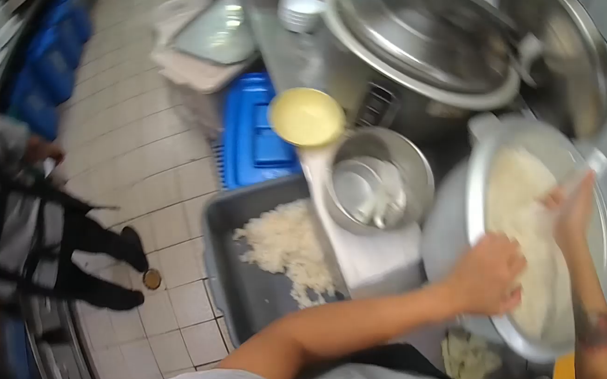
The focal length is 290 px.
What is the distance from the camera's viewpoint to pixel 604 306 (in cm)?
19.4

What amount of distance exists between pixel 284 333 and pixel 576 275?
1.287 feet

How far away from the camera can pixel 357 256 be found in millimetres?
562

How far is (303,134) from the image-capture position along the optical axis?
0.595 metres

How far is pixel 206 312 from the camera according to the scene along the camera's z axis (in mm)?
1258

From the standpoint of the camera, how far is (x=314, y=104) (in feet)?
1.974

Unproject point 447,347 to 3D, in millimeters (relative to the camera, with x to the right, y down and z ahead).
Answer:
(317, 351, 508)

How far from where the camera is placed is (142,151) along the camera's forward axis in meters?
1.642

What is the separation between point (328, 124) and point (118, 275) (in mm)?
1365

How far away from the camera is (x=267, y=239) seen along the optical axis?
30.94 inches

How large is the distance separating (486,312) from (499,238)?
97 mm

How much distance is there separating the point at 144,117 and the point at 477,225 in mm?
1974

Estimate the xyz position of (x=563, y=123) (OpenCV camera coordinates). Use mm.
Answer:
(544, -166, 414)

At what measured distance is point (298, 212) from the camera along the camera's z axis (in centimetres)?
78.8

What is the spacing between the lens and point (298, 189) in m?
0.784

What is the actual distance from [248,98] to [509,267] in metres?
0.941

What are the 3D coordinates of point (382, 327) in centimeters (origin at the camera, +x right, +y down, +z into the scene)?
(8.6, 15.5, 28.6)
